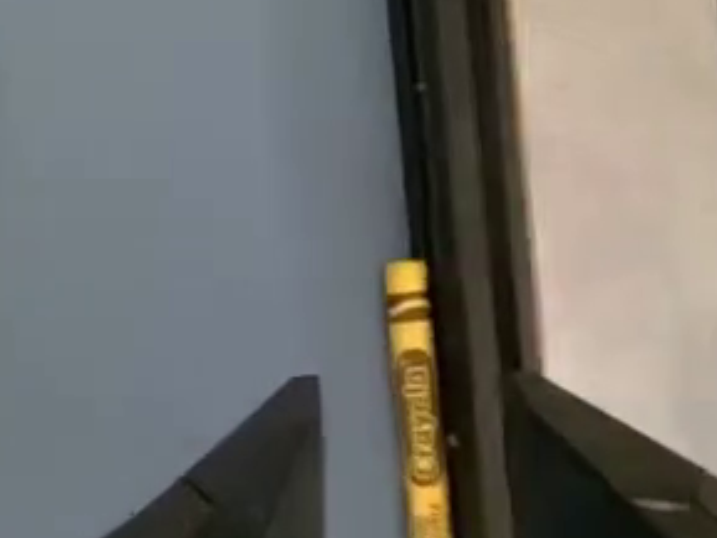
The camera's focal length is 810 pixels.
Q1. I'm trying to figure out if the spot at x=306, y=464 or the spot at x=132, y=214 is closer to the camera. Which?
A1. Should be the spot at x=306, y=464.

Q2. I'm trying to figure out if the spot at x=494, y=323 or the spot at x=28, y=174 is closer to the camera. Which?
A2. Should be the spot at x=28, y=174.

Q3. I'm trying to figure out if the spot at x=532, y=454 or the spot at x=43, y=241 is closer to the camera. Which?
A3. Should be the spot at x=532, y=454.

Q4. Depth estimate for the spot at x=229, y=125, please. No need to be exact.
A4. Roughly 16 cm from the viewpoint.

